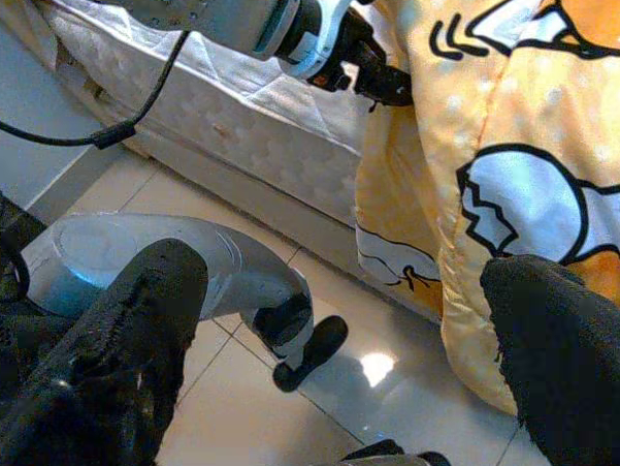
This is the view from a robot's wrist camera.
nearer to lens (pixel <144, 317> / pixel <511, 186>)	pixel <144, 317>
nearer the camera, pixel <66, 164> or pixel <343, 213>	pixel <343, 213>
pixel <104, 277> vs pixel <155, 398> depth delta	23.0 centimetres
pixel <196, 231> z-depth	39.0 centimetres
